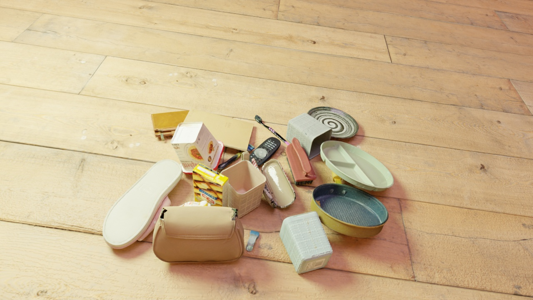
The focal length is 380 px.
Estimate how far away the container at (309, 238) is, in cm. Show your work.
Edge pixels: (293, 215), (316, 269)
True size across the view ~ 14.0 cm
Size in pixels = sqrt((316 - 293)**2 + (269 - 215)**2) = 59 px
Distance from the camera = focal length * true size / size in pixels = 380 * 14.0 / 59 = 90.2 cm
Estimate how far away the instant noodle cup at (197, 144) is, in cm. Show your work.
Edge pixels: (171, 145), (223, 145)
True size across the view ~ 14.2 cm
Size in pixels = 223 - 171 = 52 px
Distance from the camera = focal length * true size / size in pixels = 380 * 14.2 / 52 = 103.8 cm
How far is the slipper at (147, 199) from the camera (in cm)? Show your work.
Edge pixels: (167, 159), (111, 248)
True size across the view ~ 26.2 cm
Size in pixels = sqrt((167 - 111)**2 + (248 - 159)**2) = 105 px
Distance from the camera = focal length * true size / size in pixels = 380 * 26.2 / 105 = 94.8 cm
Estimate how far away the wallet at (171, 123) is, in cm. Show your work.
Edge pixels: (150, 115), (187, 115)
True size across the view ~ 11.2 cm
Size in pixels = 187 - 150 = 37 px
Distance from the camera = focal length * true size / size in pixels = 380 * 11.2 / 37 = 115.0 cm
